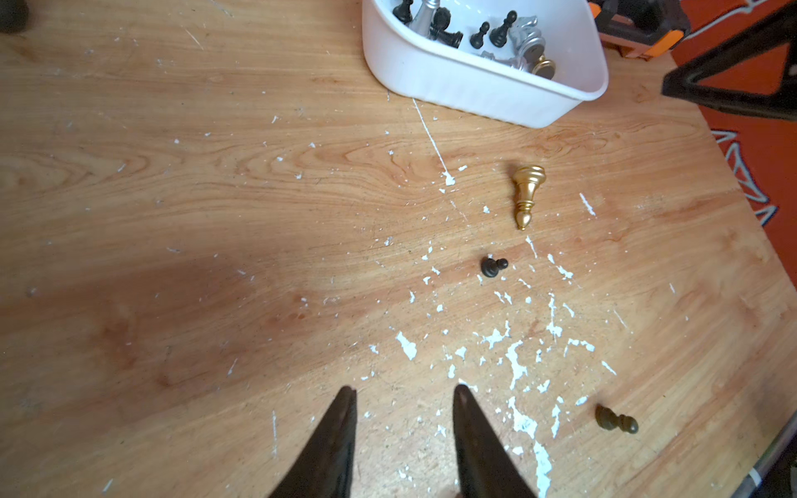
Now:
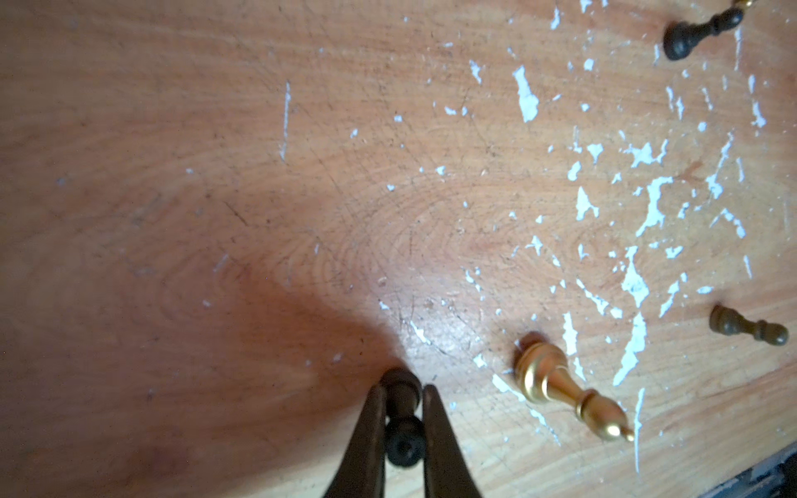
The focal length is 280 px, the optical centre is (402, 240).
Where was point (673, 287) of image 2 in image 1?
[555, 410]
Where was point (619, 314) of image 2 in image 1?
[520, 450]
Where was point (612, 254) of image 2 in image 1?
[498, 410]
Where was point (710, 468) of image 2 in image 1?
out of view
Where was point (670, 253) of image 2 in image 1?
[542, 388]
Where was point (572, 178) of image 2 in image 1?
[451, 376]
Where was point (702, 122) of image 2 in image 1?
[528, 297]
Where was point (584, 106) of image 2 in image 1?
[445, 331]
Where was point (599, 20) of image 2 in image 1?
[437, 282]
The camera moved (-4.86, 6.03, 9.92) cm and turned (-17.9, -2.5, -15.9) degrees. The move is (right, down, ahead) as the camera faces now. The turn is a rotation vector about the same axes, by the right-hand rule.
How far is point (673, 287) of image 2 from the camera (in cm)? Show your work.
In image 1: (555, 410)
Lens distortion: small, but non-square pixels can throw off triangulation
Depth ~ 15.7 cm
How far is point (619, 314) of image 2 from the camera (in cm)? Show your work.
In image 1: (520, 450)
Lens distortion: small, but non-square pixels can throw off triangulation
Depth ~ 14.4 cm
